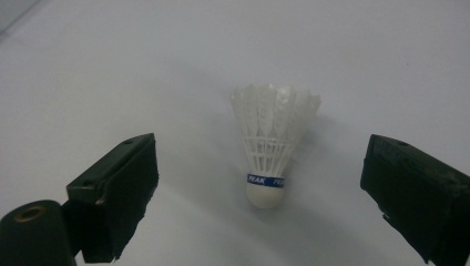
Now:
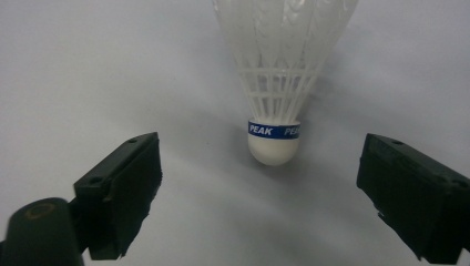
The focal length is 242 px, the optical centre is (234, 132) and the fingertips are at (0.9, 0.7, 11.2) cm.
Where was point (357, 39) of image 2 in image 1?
[325, 124]
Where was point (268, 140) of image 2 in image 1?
[261, 187]
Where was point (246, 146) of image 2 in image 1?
[244, 193]
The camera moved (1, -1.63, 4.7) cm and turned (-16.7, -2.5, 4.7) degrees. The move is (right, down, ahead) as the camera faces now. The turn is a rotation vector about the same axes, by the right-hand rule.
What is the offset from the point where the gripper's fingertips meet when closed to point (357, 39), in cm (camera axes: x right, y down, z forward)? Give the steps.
Same point in image 1: (325, 124)
Lens distortion: small
Without the rotation = (325, 124) rotated by (16.7, 2.5, -4.7) degrees = (339, 41)
Parallax in x = 339 − 357 = -18 px
Pixels from centre = 339 − 234 = 105 px
Depth = (focal length × move right − pixels from centre × move ahead) / parallax = (242 × 1 − 105 × 4.7) / (-18) = (242 − 493.5) / (-18) = -251.5 / (-18) = 14.0 cm
Right of the camera = (x − centre x) × depth / focal length = (357 − 234) × 14.0 / 242 = 7.1 cm
Down from the camera = (y − centre y) × depth / focal length = (39 − 132) × 14.0 / 242 = -5.4 cm
Offset = (right, down, depth) − fingertips = (7.1, -5.4, 14.0) − (0.9, 0.7, 11.2) = (6.2, -6.1, 2.8) cm
Would closing now pinch that exact spot? no
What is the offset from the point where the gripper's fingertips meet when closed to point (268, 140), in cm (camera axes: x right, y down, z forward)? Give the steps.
Same point in image 1: (261, 187)
Lens distortion: small
Without the rotation = (261, 187) rotated by (16.7, 2.5, -4.7) degrees = (273, 113)
Parallax in y = 113 − 140 = -27 px
Pixels from centre = 113 − 132 = -19 px
Depth = (focal length × move down − pixels from centre × move ahead) / parallax = (242 × (-1.63) − (-19) × 4.7) / (-27) = (-394.46 − (-89.3)) / (-27) = -305.16 / (-27) = 11.3 cm
Right of the camera = (x − centre x) × depth / focal length = (268 − 234) × 11.3 / 242 = 1.6 cm
Down from the camera = (y − centre y) × depth / focal length = (140 − 132) × 11.3 / 242 = 0.4 cm
Offset = (right, down, depth) − fingertips = (1.6, 0.4, 11.3) − (0.9, 0.7, 11.2) = (0.7, -0.3, 0.1) cm
Would closing now pinch that exact spot? yes
